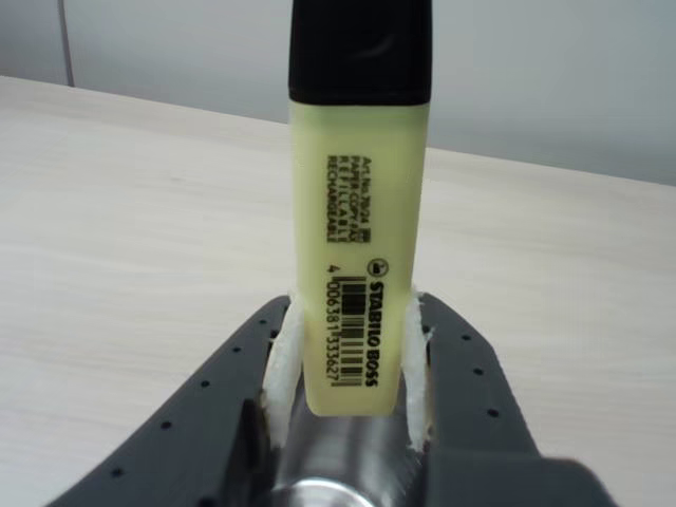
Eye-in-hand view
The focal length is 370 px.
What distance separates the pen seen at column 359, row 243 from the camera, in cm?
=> 10.0
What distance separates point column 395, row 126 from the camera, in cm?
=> 8.9
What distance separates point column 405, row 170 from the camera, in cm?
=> 9.3
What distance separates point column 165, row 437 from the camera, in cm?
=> 6.7
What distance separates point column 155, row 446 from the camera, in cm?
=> 6.5
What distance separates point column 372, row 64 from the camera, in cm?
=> 8.4
